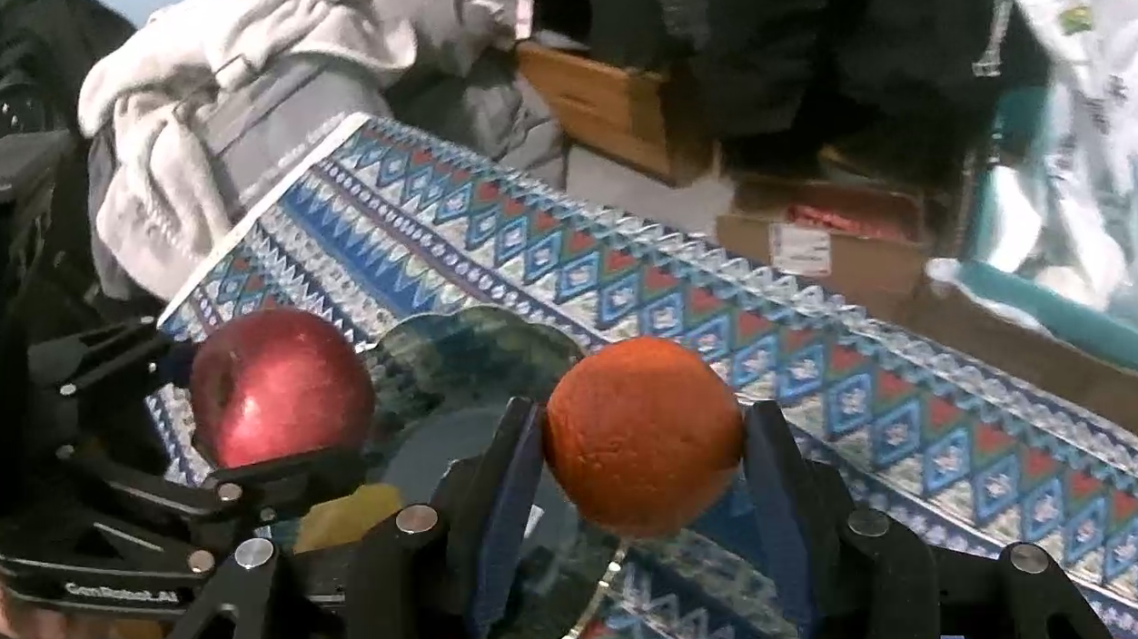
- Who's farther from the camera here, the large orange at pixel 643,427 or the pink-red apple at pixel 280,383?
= pink-red apple
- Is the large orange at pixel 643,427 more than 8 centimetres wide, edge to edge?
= No.
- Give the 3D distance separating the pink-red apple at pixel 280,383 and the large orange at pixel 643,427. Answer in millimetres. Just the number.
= 117
